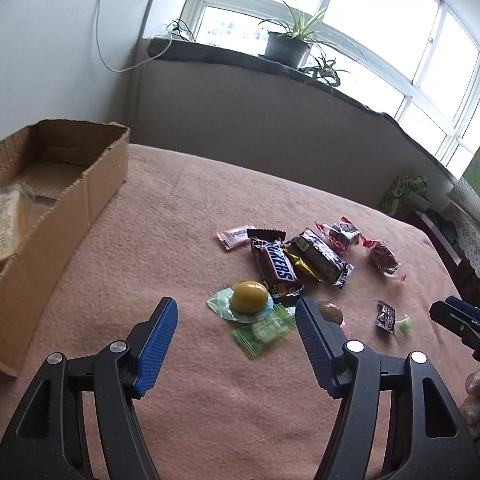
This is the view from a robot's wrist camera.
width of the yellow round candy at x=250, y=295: 0.027 m
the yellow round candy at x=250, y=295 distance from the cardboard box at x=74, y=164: 0.273 m
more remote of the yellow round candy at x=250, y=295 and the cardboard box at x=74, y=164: the cardboard box
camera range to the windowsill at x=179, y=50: 0.503 m
